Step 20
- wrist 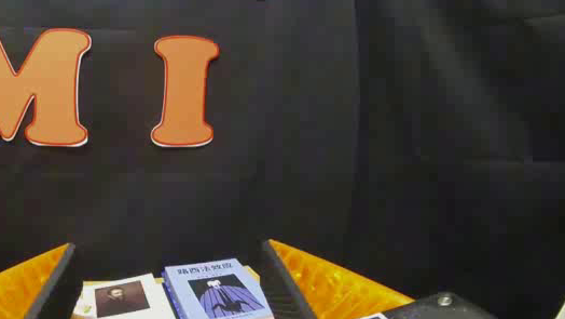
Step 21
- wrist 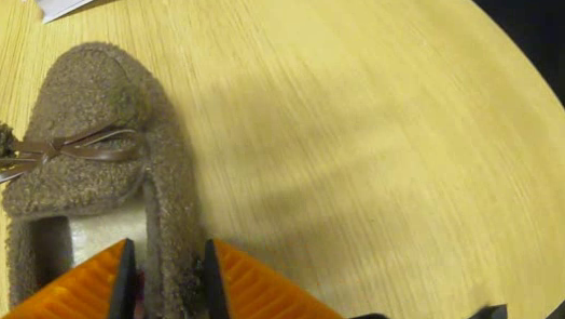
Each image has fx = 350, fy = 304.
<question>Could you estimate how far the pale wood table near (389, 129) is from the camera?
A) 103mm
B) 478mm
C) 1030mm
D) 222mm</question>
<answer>D)</answer>
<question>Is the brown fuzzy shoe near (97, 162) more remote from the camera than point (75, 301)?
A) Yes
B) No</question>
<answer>A)</answer>
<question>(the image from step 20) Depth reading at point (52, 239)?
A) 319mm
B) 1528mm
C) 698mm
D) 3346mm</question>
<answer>C)</answer>
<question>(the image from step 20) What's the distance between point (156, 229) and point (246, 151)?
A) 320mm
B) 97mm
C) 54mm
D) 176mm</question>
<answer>A)</answer>
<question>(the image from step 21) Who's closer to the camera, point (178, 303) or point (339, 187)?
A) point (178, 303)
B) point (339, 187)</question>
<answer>A)</answer>
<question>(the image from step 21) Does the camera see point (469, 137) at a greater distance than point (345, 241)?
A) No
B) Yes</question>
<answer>B)</answer>
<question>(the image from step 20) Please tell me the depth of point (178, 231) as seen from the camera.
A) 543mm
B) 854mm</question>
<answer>B)</answer>
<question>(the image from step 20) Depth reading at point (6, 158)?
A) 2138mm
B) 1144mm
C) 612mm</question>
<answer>C)</answer>
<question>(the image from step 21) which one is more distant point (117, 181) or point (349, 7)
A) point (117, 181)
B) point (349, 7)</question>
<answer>B)</answer>
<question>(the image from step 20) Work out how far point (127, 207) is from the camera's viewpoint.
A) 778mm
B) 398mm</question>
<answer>A)</answer>
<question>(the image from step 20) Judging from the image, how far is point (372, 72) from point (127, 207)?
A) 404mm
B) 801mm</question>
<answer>B)</answer>
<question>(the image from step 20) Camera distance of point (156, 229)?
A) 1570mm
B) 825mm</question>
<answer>B)</answer>
